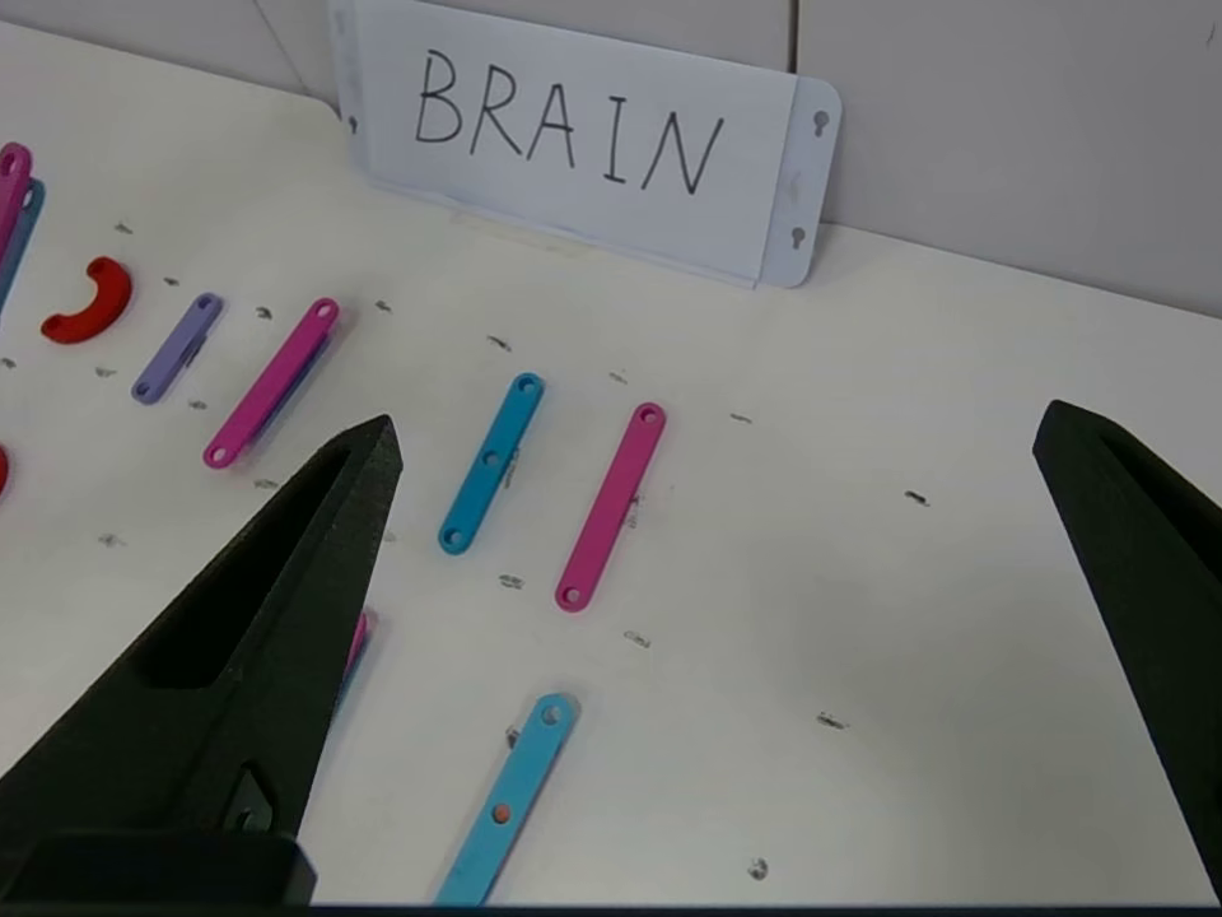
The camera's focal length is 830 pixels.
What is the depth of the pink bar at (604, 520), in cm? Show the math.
Actual size ≈ 12.9 cm
Endpoints: (567, 610), (654, 404)
Size in the image = √((654 - 567)² + (610 - 404)²) = 224 px
Depth = focal length · actual size / size in the image = 830 · 12.9 / 224 = 47.8 cm
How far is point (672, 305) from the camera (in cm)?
51.9
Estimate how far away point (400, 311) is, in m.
0.544
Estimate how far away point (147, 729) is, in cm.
8.2
